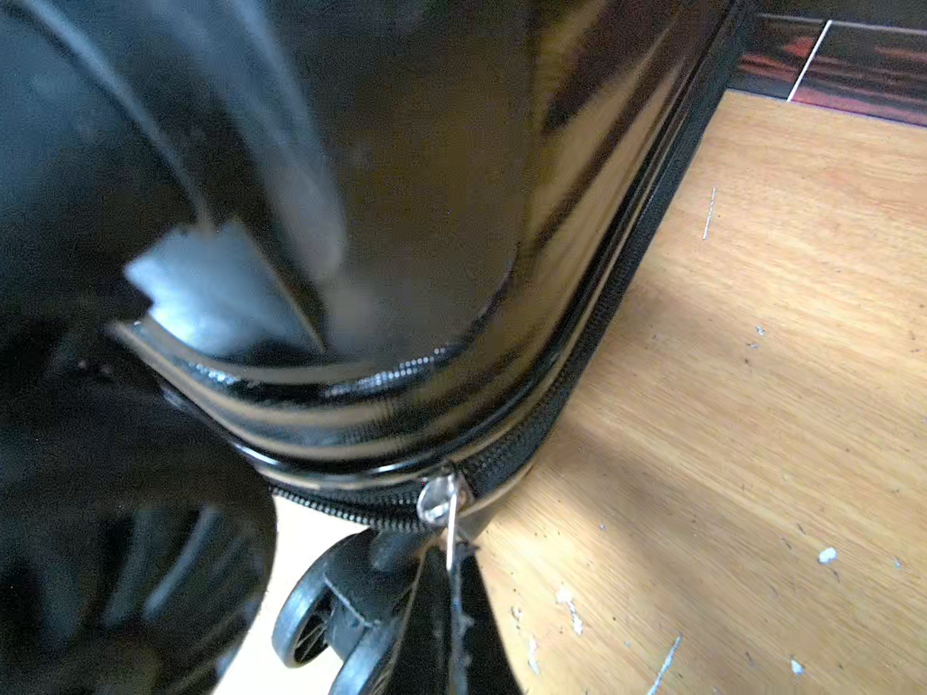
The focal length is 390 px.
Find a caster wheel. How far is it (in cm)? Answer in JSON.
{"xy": [308, 609], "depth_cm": 14.1}
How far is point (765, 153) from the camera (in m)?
0.299
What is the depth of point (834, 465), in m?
0.183
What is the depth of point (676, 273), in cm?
25.4
